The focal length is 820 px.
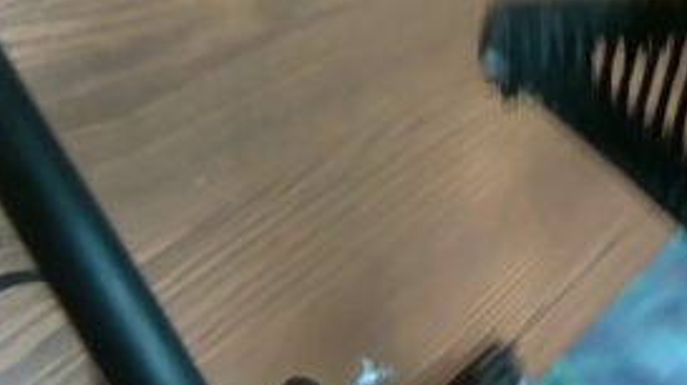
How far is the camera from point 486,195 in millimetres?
662

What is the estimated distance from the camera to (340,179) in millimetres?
549

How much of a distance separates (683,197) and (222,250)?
0.34 m

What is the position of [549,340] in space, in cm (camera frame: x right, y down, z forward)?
(18.1, 12.9, 72.7)

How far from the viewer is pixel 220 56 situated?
1.576ft

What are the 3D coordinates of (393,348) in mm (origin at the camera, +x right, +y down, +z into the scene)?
(35, 109, 587)

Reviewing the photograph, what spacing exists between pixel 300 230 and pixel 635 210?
45.1cm

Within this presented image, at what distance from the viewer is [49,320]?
412 mm

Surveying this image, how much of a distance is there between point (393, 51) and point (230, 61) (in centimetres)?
14.5

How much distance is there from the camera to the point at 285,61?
51.5 centimetres

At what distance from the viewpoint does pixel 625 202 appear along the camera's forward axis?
824 mm

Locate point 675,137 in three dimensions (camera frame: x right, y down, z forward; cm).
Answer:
(7.2, -1.2, 17.5)

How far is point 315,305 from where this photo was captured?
53.5 centimetres

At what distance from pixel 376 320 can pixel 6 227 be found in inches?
10.50

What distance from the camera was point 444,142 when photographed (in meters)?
0.62

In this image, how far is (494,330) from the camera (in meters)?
0.67

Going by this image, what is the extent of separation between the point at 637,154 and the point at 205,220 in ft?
1.10

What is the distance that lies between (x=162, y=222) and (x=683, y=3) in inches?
13.27
